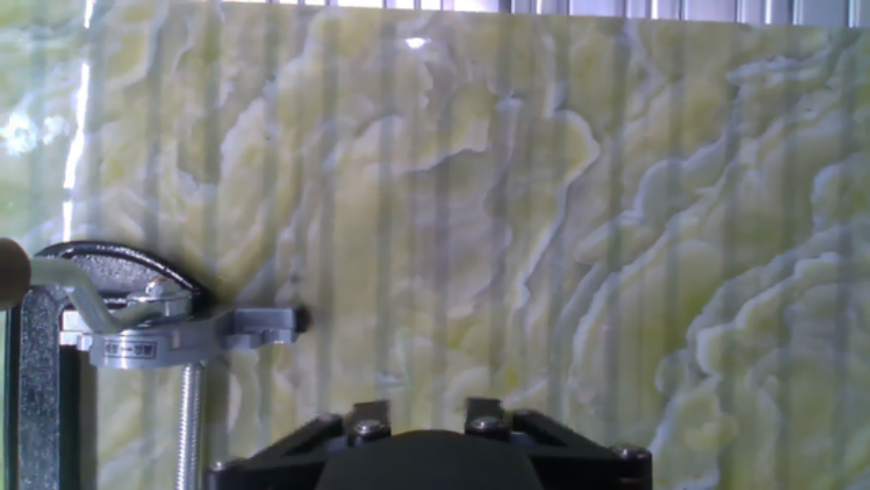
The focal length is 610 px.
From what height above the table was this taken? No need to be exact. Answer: ~426 millimetres
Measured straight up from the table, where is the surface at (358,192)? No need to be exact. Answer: ~0 millimetres
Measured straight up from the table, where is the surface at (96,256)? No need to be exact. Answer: ~15 millimetres
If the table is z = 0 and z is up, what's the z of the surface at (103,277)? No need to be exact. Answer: ~15 millimetres
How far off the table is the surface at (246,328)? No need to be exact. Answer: ~32 millimetres
